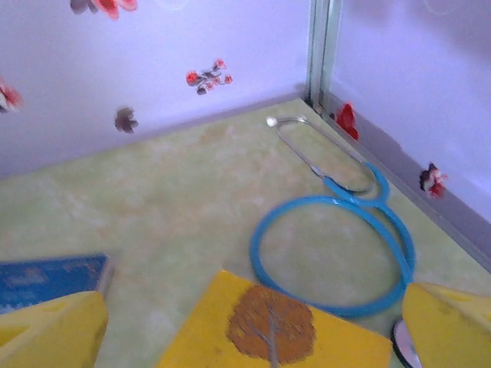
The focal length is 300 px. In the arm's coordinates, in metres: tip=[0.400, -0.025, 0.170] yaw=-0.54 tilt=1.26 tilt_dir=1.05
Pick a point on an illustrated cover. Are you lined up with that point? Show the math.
Illustrated cover: at (242, 325)
Where the gripper would land if it went straight down: below the picture
Offset right in the picture ≈ -0.018 m
Offset up in the picture ≈ 0.051 m
Picture right, in the arm's axes = (cos(yaw), sin(yaw)) = (cos(-0.54), sin(-0.54)) = (0.858, -0.514)
Picture up, in the arm's axes = (-sin(yaw), cos(yaw)) = (0.514, 0.858)
Move = offset right × picture right + offset up × picture up = -0.018 × (0.858, -0.514) + 0.051 × (0.514, 0.858) = (0.011, 0.053) m
Goal = tip + move = (0.400, -0.025) + (0.011, 0.053) = (0.411, 0.028) m
Length of the move = √(0.011² + 0.053²) = 0.054 m
Lined up (within 0.02 m)? 0.054 ≥ 0.02, so no
